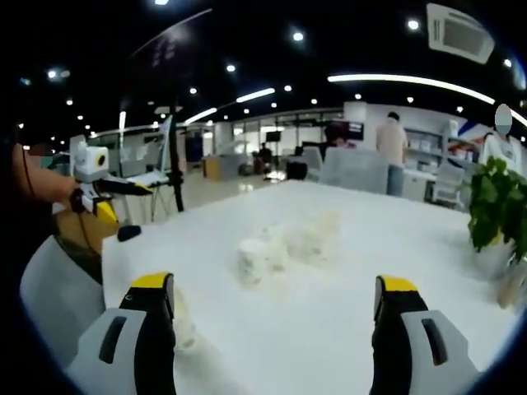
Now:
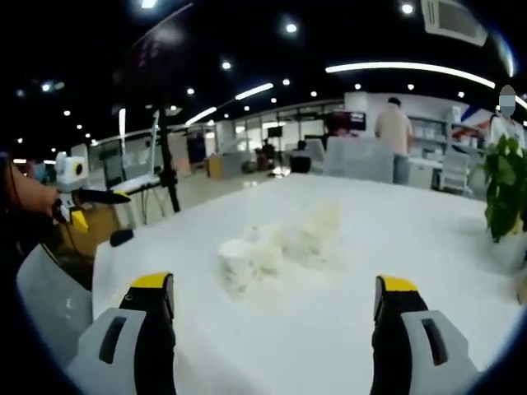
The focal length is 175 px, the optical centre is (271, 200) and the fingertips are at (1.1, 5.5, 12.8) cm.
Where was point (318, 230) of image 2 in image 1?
[319, 233]
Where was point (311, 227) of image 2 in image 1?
[313, 231]
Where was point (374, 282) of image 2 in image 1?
[374, 282]
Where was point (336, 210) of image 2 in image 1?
[335, 217]
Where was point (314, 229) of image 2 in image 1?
[315, 232]
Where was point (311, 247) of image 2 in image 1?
[314, 247]
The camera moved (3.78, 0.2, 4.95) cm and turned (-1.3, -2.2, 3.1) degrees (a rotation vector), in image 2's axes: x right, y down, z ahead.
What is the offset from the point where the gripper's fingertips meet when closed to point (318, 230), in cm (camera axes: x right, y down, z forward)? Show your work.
In image 1: (319, 233)
Lens distortion: too large to triangulate
Estimated depth ≈ 27.0 cm
Right of the camera ≈ 7.4 cm
Down from the camera ≈ 4.8 cm
From the fingertips = (right, down, depth) - fingertips = (7.4, 4.8, 27.0) - (1.1, 5.5, 12.8) = (6.3, -0.7, 14.2) cm
Would closing now pinch that exact spot? no
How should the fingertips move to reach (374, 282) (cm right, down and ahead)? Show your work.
In image 1: (374, 282)
Lens distortion: too large to triangulate
Estimated depth ≈ 23.3 cm
Right of the camera ≈ 17.2 cm
Down from the camera ≈ 13.9 cm
From the fingertips = (right, down, depth) - fingertips = (17.2, 13.9, 23.3) - (1.1, 5.5, 12.8) = (16.1, 8.4, 10.5) cm
Would closing now pinch that exact spot? no
